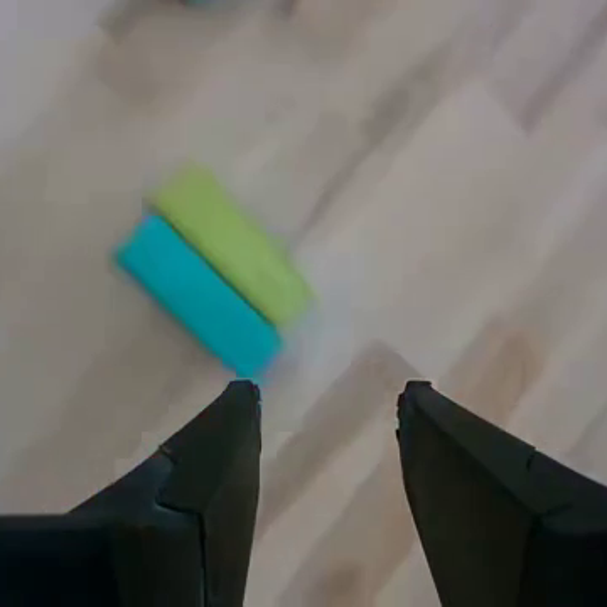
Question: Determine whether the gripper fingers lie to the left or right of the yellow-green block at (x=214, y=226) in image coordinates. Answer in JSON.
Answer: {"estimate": "right"}

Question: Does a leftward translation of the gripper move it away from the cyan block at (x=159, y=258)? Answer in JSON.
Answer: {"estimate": false}

